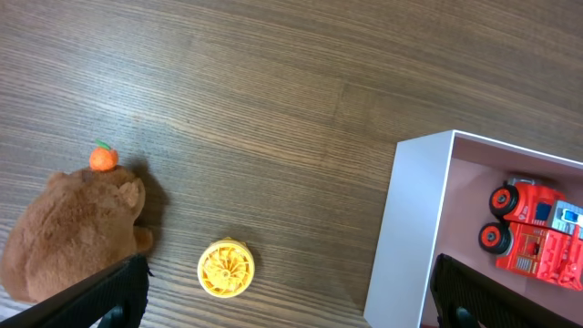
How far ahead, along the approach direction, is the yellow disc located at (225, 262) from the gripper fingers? 13.0 centimeters
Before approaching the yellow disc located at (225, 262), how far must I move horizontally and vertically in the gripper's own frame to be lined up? 6.0 centimeters left, then 12.5 centimeters down
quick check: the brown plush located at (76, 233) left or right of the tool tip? left
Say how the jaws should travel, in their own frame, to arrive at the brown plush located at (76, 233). 14.9 centimeters left, then 6.0 centimeters down, then 9.0 centimeters forward
